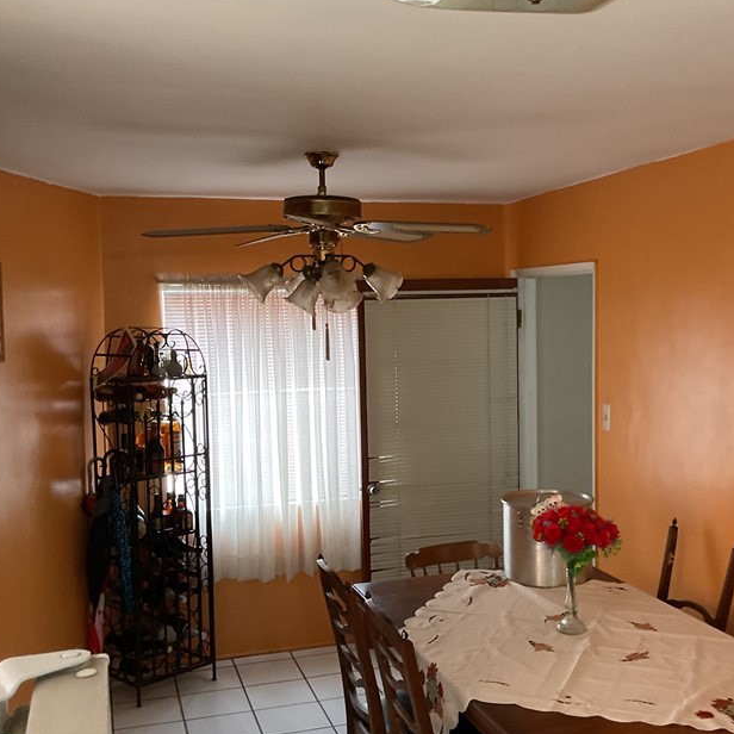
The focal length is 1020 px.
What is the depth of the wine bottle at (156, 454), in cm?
500.7
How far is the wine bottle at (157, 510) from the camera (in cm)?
503.7
